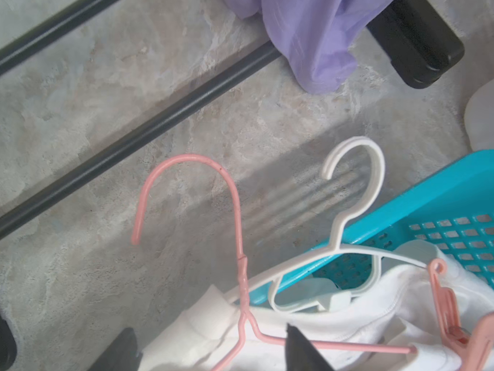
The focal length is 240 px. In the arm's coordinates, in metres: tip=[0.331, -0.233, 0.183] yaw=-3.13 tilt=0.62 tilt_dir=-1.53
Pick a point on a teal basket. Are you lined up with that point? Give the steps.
Teal basket: pixel (492, 178)
Where the gripper would land if lowered vertically: (214, 302)
Error right in the image: about 0.194 m
Error up in the image: about 0.072 m
Image right, in the arm's axes = (cos(yaw), sin(yaw)) = (cos(-3.13), sin(-3.13)) = (-1.000, -0.012)
Image up, in the arm's axes = (-sin(yaw), cos(yaw)) = (0.012, -1.000)
Move = error right * image right + error up * image up = 0.194 * (-1.000, -0.012) + 0.072 * (0.012, -1.000) = (-0.193, -0.074) m
Goal = tip + move = (0.331, -0.233) + (-0.193, -0.074) = (0.138, -0.307) m
Length of the move = sqrt((-0.193)^2 + (-0.074)^2) = 0.207 m
Lined up (within 0.02 m)? 0.207 >= 0.02, so no
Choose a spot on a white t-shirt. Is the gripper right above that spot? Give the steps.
White t-shirt: pixel (360, 322)
Where the gripper would land if lowered vertically: (214, 302)
Error right in the image: about 0.103 m
Error up in the image: about -0.021 m
Image right, in the arm's axes = (cos(yaw), sin(yaw)) = (cos(-3.13), sin(-3.13)) = (-1.000, -0.012)
Image up, in the arm's axes = (-sin(yaw), cos(yaw)) = (0.012, -1.000)
Move = error right * image right + error up * image up = 0.103 * (-1.000, -0.012) + (-0.021) * (0.012, -1.000) = (-0.103, 0.020) m
Goal = tip + move = (0.331, -0.233) + (-0.103, 0.020) = (0.228, -0.213) m
Length of the move = sqrt((-0.103)^2 + 0.020^2) = 0.105 m
Lined up (within 0.02 m)? 0.105 >= 0.02, so no
